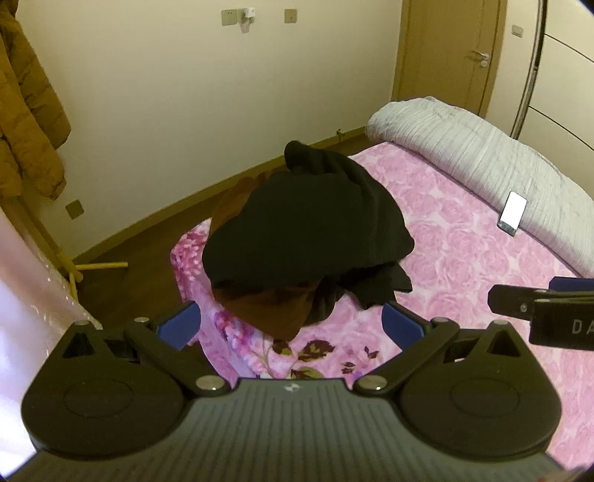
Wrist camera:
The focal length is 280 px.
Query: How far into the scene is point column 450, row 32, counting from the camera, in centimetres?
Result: around 163.5 cm
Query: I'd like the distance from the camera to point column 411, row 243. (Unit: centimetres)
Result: around 65.9 cm
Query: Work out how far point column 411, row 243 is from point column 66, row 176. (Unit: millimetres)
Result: around 1485 mm
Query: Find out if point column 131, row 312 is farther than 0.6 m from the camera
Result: yes
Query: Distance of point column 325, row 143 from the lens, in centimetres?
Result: around 216.9 cm
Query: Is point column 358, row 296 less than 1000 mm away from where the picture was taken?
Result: yes
